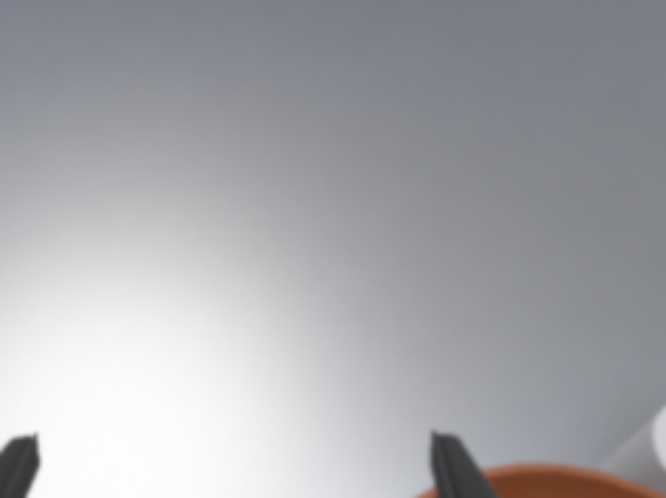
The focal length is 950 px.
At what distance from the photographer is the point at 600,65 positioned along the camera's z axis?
0.520 metres

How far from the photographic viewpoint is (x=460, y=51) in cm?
51.0

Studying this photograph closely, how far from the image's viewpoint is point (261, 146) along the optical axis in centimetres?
45.3

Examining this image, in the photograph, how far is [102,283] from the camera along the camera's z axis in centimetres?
39.9

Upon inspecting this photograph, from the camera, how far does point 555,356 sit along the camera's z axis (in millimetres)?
414

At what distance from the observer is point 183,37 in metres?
0.485
